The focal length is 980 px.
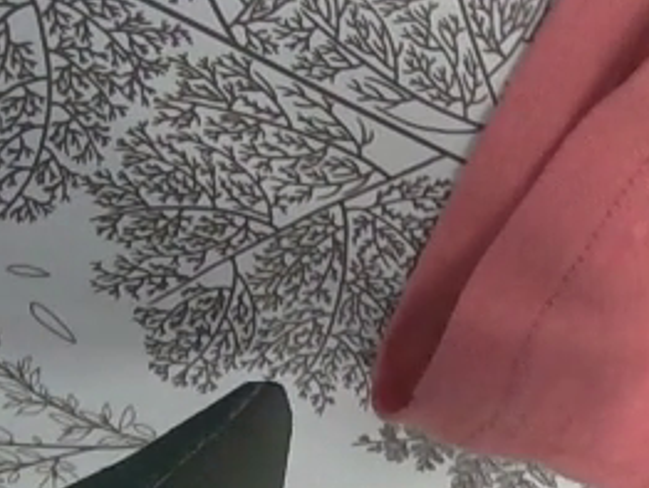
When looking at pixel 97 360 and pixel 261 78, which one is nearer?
pixel 261 78

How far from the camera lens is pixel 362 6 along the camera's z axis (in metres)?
0.138

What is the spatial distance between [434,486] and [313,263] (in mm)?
54

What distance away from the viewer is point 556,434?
172 millimetres

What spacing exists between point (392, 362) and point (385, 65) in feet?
0.170

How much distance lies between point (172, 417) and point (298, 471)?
25mm

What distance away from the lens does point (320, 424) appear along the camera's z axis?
0.173 meters

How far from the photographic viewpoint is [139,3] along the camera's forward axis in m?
0.138

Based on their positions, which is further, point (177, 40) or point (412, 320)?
point (412, 320)

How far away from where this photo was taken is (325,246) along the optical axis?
0.156 m

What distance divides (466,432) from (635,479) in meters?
0.038

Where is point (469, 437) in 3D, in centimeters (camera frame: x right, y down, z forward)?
(2.6, 3.5, 17.3)

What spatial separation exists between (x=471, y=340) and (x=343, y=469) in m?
0.039

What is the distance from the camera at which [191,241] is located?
0.156 meters

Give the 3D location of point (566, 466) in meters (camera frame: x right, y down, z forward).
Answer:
(0.046, 0.042, 0.178)

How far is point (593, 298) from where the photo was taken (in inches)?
6.27

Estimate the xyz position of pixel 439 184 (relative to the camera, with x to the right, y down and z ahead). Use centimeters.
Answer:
(1.8, -0.9, 15.1)

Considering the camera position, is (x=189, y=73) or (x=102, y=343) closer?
(x=189, y=73)

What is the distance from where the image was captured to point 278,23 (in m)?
0.139

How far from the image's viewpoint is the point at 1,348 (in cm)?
16.4
